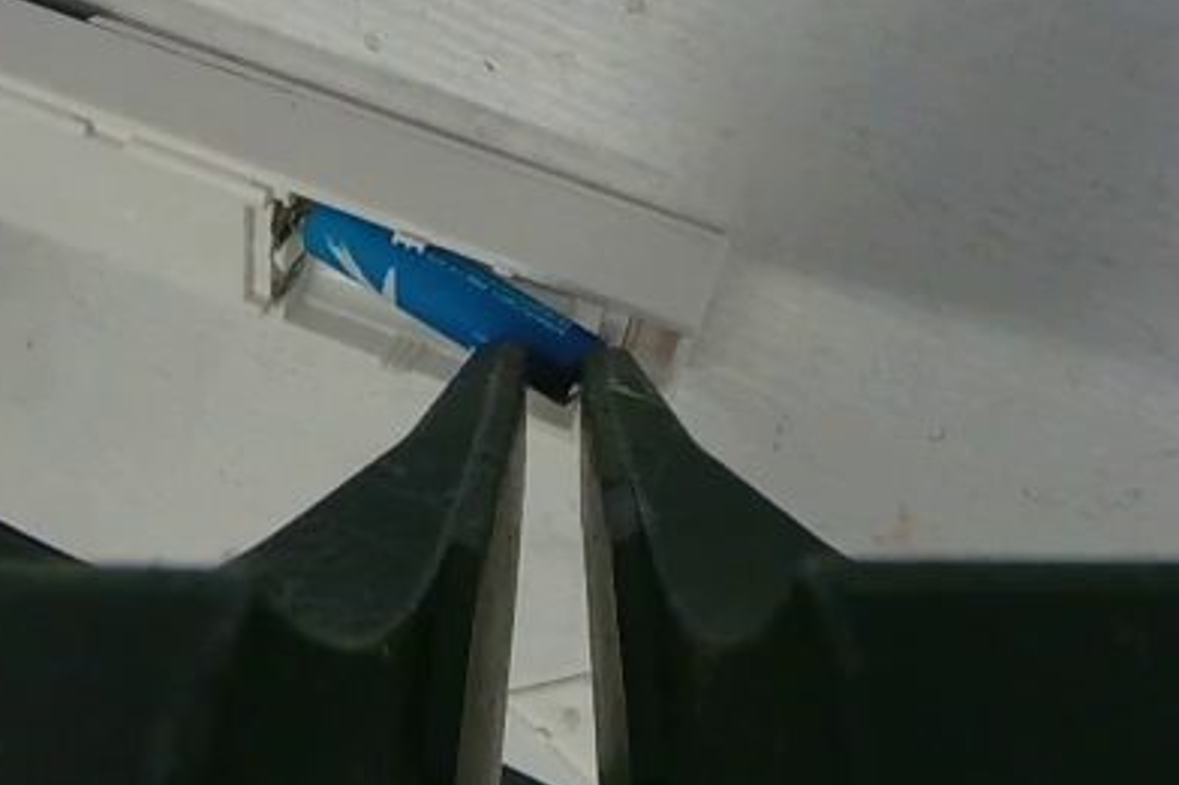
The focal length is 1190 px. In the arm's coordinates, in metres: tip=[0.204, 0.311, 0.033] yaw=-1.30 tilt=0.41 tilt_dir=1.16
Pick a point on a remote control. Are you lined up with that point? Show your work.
Remote control: pixel (70, 97)
Where the gripper would land: (553, 363)
Error right in the image ≈ -0.071 m
Error up in the image ≈ 0.023 m
Image right, in the arm's axes = (cos(yaw), sin(yaw)) = (cos(-1.30), sin(-1.30)) = (0.267, -0.964)
Image up, in the arm's axes = (-sin(yaw), cos(yaw)) = (0.964, 0.267)
Move = error right × image right + error up × image up = -0.071 × (0.267, -0.964) + 0.023 × (0.964, 0.267) = (0.003, 0.075) m
Goal = tip + move = (0.204, 0.311) + (0.003, 0.075) = (0.207, 0.386) m
Distance to move = √(0.003² + 0.075²) = 0.075 m
Lined up (within 0.02 m)? 0.075 ≥ 0.02, so no
